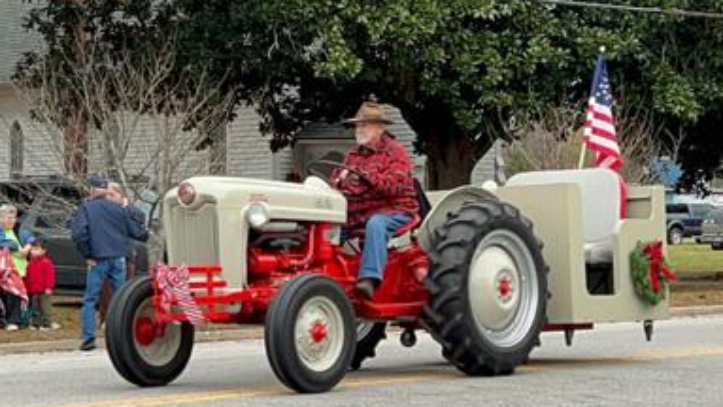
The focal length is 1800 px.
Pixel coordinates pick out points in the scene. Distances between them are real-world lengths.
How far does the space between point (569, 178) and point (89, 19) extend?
770 inches

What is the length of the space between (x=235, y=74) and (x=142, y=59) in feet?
7.31

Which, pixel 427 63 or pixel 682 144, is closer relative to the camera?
pixel 427 63

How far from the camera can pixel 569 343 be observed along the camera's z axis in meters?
16.4

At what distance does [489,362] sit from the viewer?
45.3 feet

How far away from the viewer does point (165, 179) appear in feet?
85.0

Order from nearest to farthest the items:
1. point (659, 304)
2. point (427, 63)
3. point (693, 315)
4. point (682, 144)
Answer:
point (659, 304) → point (693, 315) → point (427, 63) → point (682, 144)

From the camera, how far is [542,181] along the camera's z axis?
15280 millimetres

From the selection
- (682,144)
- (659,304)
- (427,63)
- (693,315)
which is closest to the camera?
(659,304)

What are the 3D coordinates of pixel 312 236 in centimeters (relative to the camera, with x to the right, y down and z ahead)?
(-36, 24, 1313)

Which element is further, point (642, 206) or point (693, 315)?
point (693, 315)

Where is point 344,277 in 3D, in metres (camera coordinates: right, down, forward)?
(-0.13, 0.55, 13.24)

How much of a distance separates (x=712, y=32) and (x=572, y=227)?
780 inches

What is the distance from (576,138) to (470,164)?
15.0 feet

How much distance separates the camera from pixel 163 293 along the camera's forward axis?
12.5 metres

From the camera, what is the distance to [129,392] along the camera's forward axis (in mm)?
12732

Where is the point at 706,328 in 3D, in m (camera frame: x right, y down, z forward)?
(4.13, 1.50, 22.14)

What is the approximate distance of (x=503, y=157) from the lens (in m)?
36.6

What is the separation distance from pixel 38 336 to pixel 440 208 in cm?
723

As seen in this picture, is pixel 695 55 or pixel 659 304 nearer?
pixel 659 304

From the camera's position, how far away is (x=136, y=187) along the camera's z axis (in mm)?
25802

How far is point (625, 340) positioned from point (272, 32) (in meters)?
14.2

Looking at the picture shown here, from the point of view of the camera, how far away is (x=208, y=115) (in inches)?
1215
